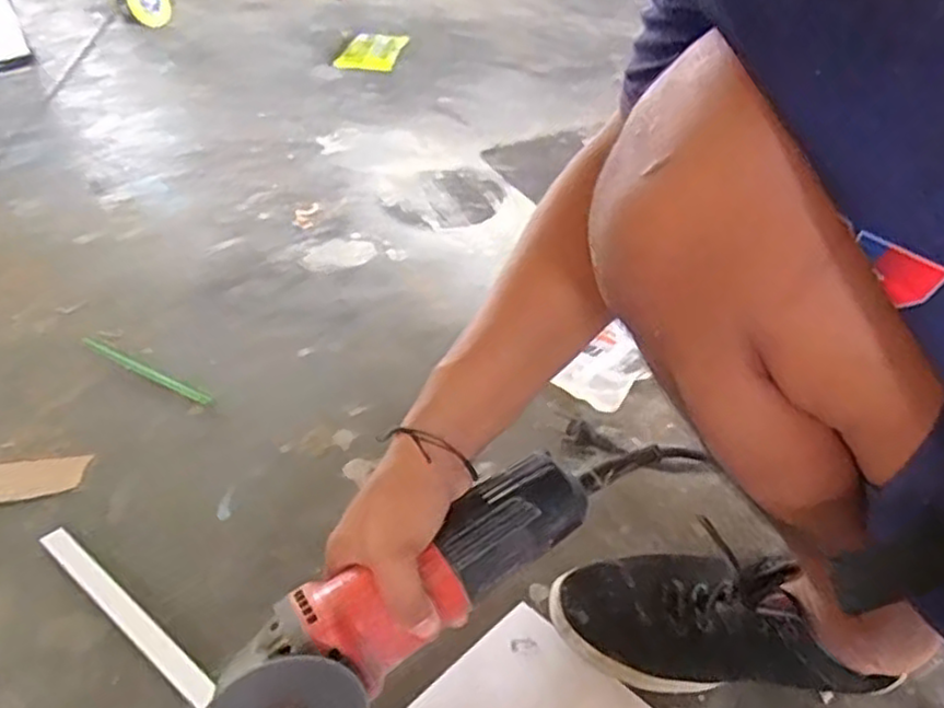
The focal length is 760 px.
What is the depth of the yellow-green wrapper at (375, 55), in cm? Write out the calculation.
Opposite edges: (332, 63), (409, 39)
Actual size ≈ 14.4 cm
Size in the image = √((409 − 332)² + (63 − 39)²) = 81 px
Depth = focal length × actual size / size in the image = 760 × 14.4 / 81 = 135.1 cm
